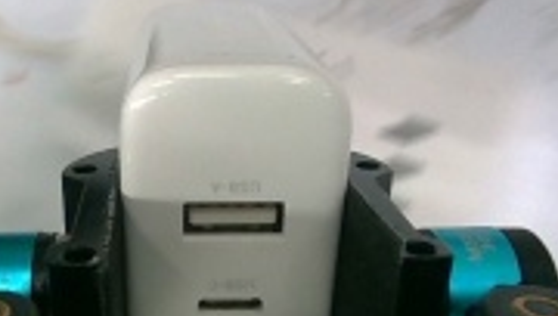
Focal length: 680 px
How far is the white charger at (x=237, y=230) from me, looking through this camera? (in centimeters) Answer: 9.5 centimeters
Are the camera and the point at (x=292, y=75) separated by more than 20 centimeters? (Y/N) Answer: N
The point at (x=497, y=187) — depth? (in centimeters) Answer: 23.2 centimeters
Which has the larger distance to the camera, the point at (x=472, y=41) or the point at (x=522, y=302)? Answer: the point at (x=472, y=41)
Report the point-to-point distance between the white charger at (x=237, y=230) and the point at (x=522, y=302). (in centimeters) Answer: 3.7 centimeters
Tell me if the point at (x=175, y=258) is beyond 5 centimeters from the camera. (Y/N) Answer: Y
